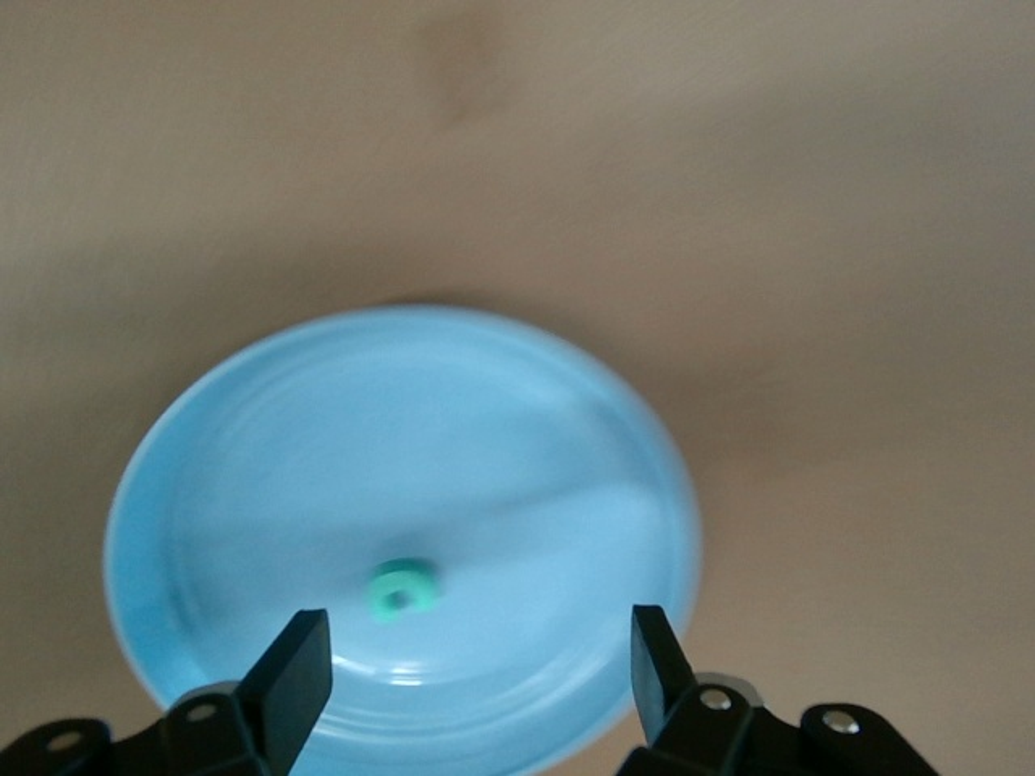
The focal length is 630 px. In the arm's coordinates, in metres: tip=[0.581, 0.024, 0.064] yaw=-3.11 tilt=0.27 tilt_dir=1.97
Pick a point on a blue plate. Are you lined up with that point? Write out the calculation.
Blue plate: pixel (437, 476)
Going straight down, the gripper lands at: (474, 500)
Gap right in the image ≈ -0.013 m
Gap up in the image ≈ 0.011 m
Image right, in the arm's axes = (cos(yaw), sin(yaw)) = (cos(-3.11), sin(-3.11)) = (-1.000, -0.032)
Image up, in the arm's axes = (-sin(yaw), cos(yaw)) = (0.032, -1.000)
Move = gap right × image right + gap up × image up = -0.013 × (-1.000, -0.032) + 0.011 × (0.032, -1.000) = (0.013, -0.011) m
Target = tip + move = (0.581, 0.024) + (0.013, -0.011) = (0.594, 0.013) m
Length of the move = √(0.013² + (-0.011)²) = 0.017 m
Lined up (within 0.02 m)? 0.017 < 0.02, so yes
